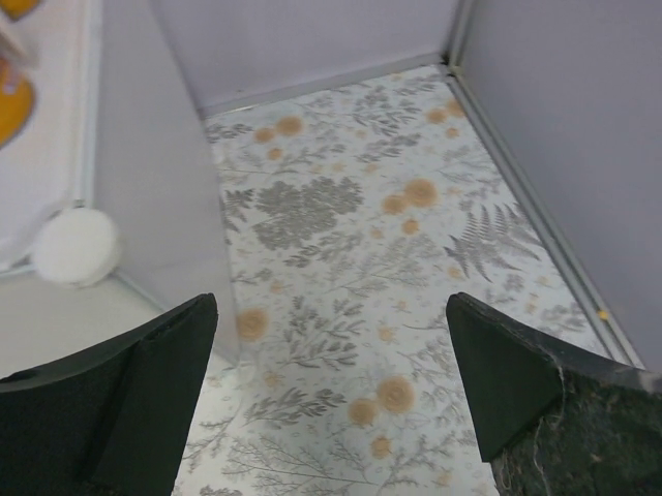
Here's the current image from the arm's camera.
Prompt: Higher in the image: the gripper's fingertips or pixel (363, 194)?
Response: pixel (363, 194)

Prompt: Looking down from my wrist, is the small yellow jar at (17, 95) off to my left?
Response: yes

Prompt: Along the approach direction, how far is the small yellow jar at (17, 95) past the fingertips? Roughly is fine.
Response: 12 cm

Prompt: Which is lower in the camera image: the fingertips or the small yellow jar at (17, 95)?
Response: the fingertips

